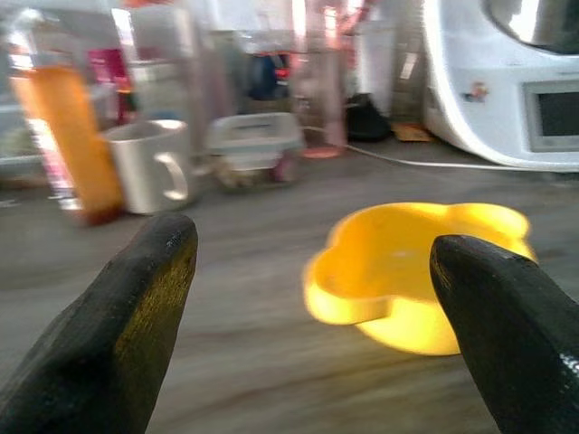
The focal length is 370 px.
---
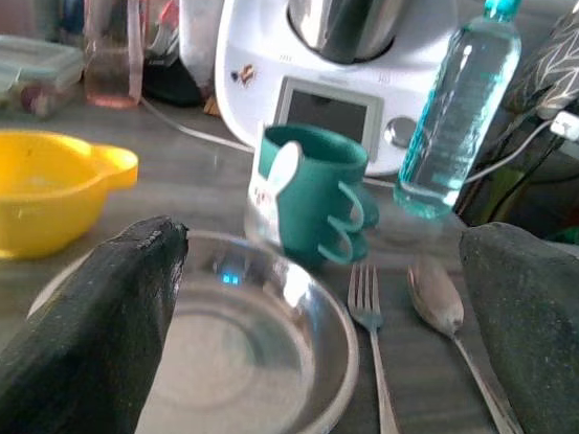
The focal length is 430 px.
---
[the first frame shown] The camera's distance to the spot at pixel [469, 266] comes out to 8.2 cm.
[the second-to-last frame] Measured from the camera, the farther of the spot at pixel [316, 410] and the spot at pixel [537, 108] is the spot at pixel [537, 108].
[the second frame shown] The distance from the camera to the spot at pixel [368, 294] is 31.2 cm.
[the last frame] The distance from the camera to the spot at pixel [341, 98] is 50.8 cm.
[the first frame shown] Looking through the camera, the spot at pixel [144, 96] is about 43.8 cm away.
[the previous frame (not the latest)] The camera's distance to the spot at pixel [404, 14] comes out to 56.0 cm.
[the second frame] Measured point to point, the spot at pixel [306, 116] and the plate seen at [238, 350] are 32.8 cm apart.
